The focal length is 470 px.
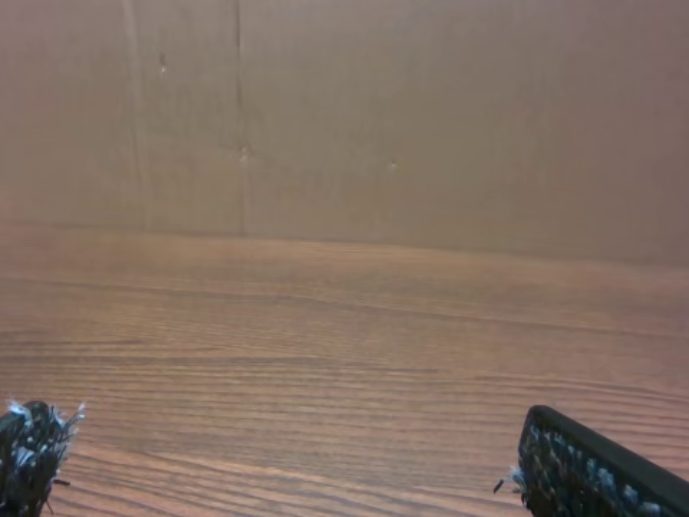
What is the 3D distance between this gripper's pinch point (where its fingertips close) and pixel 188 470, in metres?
0.24

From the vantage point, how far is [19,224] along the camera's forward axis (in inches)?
25.28

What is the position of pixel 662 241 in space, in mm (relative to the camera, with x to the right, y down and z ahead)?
(387, -20, 611)

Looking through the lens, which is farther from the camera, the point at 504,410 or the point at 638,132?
the point at 638,132

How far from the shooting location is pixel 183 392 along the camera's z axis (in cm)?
35.7

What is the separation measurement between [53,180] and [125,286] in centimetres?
25.6

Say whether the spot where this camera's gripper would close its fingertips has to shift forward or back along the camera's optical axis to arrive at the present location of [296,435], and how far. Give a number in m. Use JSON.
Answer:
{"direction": "forward", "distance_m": 0.232}

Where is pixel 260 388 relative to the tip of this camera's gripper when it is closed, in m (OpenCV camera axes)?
(-0.057, 0.069, 0.272)

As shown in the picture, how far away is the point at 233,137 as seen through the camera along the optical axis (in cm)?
58.7

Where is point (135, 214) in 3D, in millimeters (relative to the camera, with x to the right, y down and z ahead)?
(-298, -63, 638)

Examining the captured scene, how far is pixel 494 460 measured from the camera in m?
0.32

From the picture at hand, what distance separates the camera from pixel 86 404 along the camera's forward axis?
1.104ft

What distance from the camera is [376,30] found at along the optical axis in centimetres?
53.1

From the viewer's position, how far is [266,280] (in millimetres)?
528

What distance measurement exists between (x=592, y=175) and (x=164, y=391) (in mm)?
531

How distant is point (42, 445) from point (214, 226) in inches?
22.70

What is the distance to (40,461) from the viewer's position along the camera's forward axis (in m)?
0.08

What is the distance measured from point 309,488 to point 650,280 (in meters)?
0.48

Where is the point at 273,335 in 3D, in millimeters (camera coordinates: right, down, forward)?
(-67, 72, 433)

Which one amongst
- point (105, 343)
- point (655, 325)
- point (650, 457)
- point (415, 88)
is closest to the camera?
point (650, 457)

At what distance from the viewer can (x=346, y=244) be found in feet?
2.05

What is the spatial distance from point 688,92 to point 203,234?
23.42 inches

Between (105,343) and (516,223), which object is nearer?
(105,343)

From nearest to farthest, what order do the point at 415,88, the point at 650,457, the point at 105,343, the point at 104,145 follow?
the point at 650,457 → the point at 105,343 → the point at 415,88 → the point at 104,145

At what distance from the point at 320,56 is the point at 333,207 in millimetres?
185

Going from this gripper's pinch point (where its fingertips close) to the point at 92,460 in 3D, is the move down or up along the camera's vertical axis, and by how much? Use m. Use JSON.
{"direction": "down", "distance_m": 0.100}

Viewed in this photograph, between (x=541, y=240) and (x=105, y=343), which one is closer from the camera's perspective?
(x=105, y=343)
